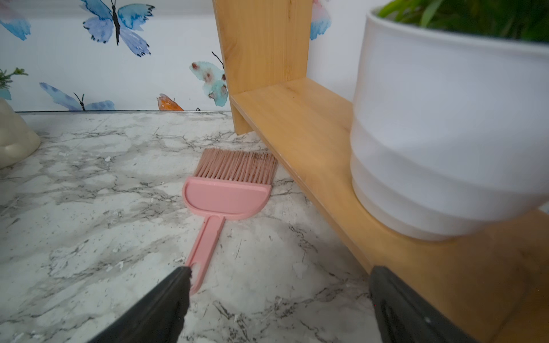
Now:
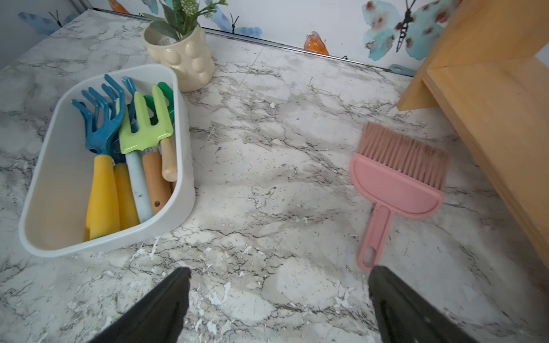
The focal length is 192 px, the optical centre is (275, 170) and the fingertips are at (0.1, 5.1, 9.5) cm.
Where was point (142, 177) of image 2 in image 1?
out of view
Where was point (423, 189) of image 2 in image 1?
[252, 188]
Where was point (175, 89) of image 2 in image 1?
out of view
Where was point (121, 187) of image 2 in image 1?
out of view
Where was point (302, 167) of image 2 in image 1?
[130, 208]
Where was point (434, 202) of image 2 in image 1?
[262, 196]
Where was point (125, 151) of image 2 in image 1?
out of view
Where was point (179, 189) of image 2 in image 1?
out of view
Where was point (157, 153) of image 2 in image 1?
out of view
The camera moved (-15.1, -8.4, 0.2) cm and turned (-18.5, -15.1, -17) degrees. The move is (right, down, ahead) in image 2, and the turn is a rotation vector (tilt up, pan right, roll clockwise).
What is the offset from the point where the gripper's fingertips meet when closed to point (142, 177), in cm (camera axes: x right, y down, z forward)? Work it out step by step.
Match in image 1: out of view, so can't triangulate
Depth ≈ 24.0 cm
Right of the camera = (x - centre x) * depth / focal length = (142 - 275) * 24.0 / 192 = -16.6 cm
Down from the camera = (y - centre y) * depth / focal length = (177 - 170) * 24.0 / 192 = 0.9 cm
Offset = (right, down, depth) - fingertips = (-16.6, 0.9, 24.0) - (0.1, 5.1, 9.5) = (-16.7, -4.2, 14.5) cm
Is that point where the fingertips would close? no
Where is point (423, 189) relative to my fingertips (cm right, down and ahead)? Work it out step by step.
Match in image 1: (252, 188)
Lens distortion: small
Without the rotation = (252, 188) rotated by (18.5, 15.1, 17) degrees = (308, 126)
Disparity in x = 308 - 423 = -115 px
Pixels from centre = 308 - 275 = 33 px
Depth = (focal length * move right - pixels from centre * move ahead) / disparity = (192 * (-15.1) - 33 * 0.2) / (-115) = (-2899.2 - 6.6) / (-115) = -2905.8 / (-115) = 25.3 cm
Right of the camera ≈ 19.5 cm
Down from the camera ≈ 2.3 cm
Offset = (right, down, depth) - fingertips = (19.5, 2.3, 25.3) - (0.1, 5.1, 9.5) = (19.4, -2.8, 15.8) cm
Is that point where the fingertips would close? no
